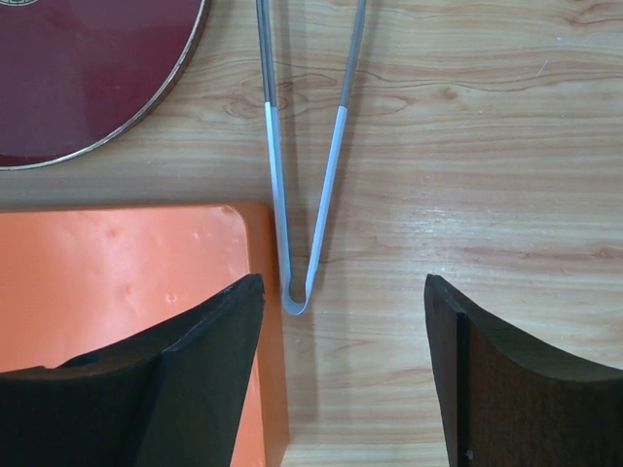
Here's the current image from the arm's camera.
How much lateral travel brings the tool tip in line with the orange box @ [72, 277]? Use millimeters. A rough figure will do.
left by 164mm

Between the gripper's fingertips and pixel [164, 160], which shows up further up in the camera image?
pixel [164, 160]

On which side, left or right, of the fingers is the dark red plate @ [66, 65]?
left

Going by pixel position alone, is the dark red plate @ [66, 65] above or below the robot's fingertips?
above

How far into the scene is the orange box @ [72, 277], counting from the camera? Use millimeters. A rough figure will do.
245mm

